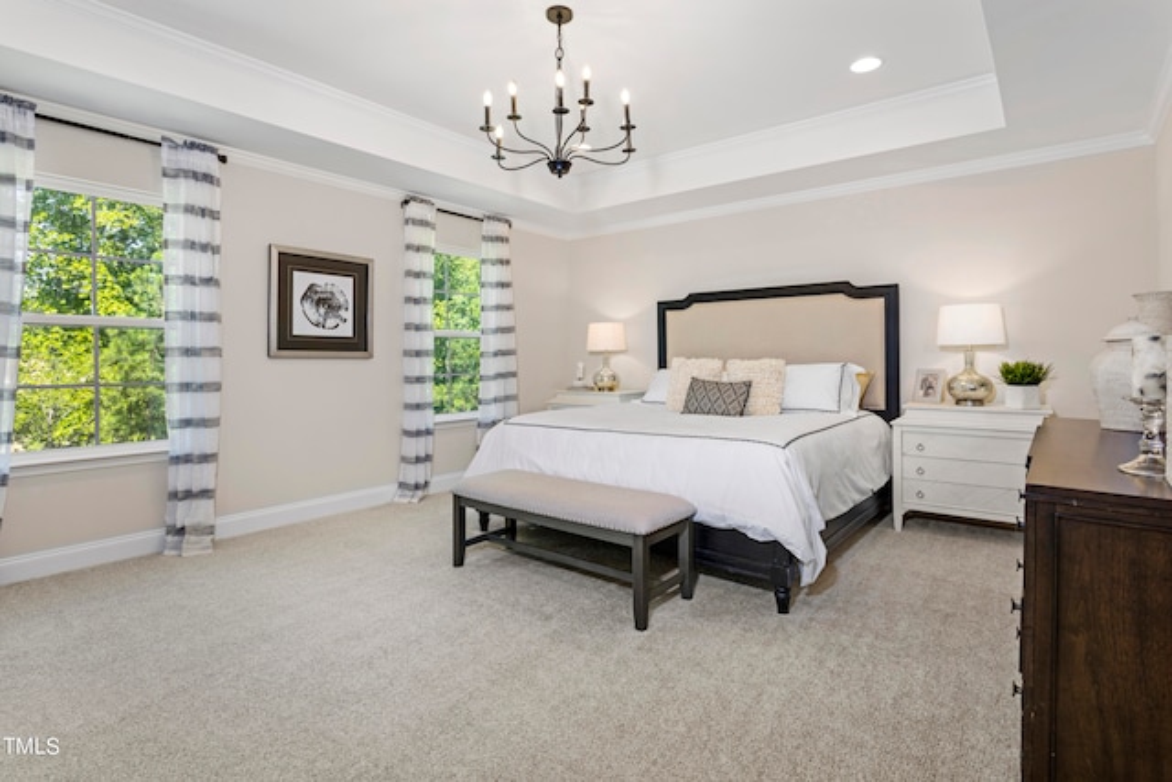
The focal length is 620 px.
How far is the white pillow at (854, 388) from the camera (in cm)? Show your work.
Opposite edges: (857, 364), (850, 412)
Real size ≈ 33.2 cm
Apparent size = √((857 - 850)² + (412 - 364)²) = 49 px
Depth = focal length × real size / apparent size = 620 × 33.2 / 49 = 420.1 cm
